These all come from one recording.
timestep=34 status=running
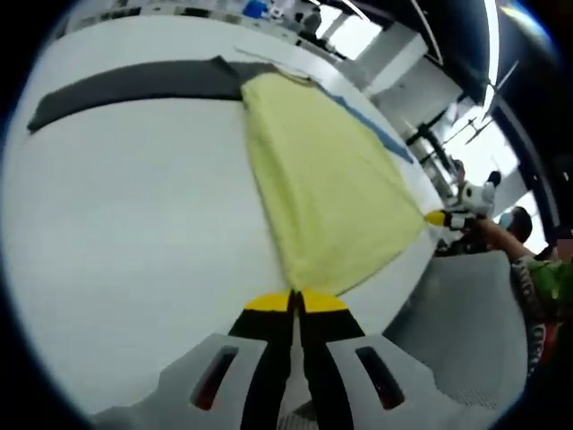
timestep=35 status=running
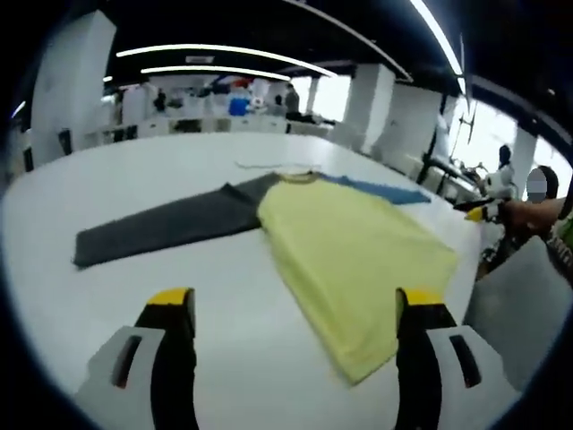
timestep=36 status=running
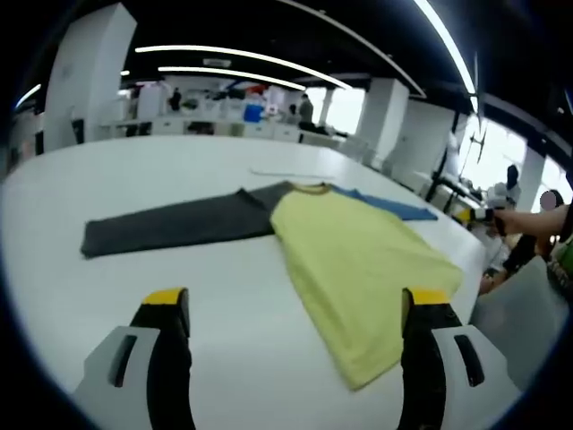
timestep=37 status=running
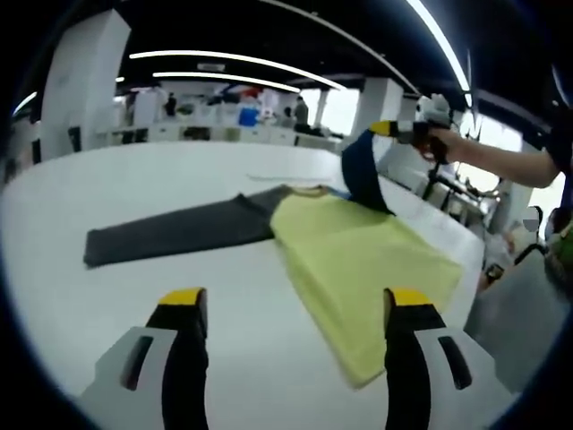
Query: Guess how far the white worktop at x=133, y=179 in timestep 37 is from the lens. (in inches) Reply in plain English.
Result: Roughly 14.6 inches from the viewpoint.
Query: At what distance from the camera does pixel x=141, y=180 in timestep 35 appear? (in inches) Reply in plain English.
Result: Looks like 13.7 inches.
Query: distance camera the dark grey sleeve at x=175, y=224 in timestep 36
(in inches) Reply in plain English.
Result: 9.9 inches, roughly.
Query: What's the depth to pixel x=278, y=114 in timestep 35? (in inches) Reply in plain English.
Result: Depth: 156.9 inches.
